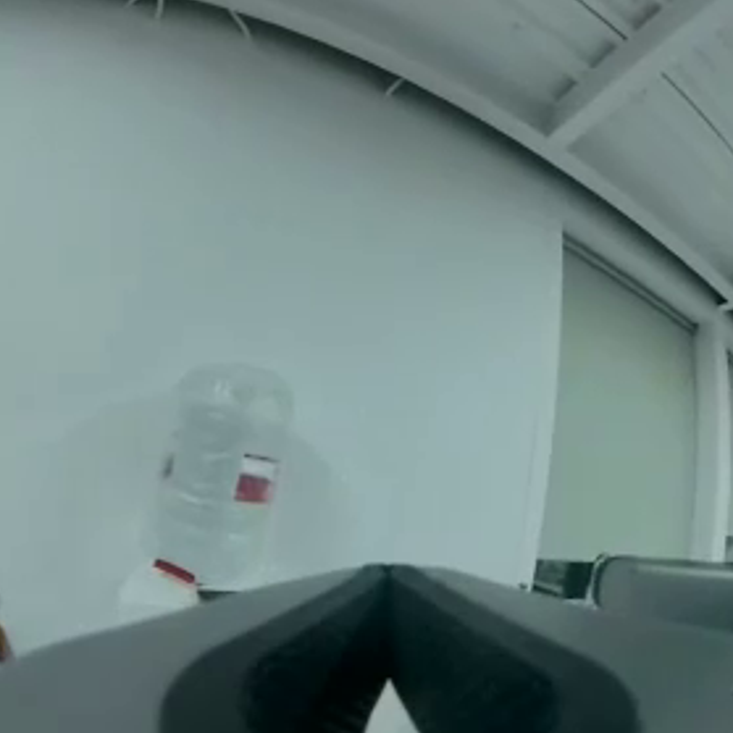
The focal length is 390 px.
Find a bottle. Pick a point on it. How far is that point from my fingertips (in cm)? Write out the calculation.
Where the fingertips would meet: at (416, 554), depth ≈ 11.0 cm
Bottle: at (232, 408), depth ≈ 77.0 cm
Forward = object depth - fingertip depth = 77.0 - 11.0 = 66.0 cm
Right of the fingertips ≈ -32.6 cm
Down from the fingertips ≈ 2.0 cm
Straight-line distance = sqrt(forward^2 + right^2 + down^2) = sqrt(66.0^2 + (-32.6)^2 + 2.0^2) = 73.6 cm
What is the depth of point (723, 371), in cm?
226.2
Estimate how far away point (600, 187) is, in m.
1.72
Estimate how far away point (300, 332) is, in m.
1.15
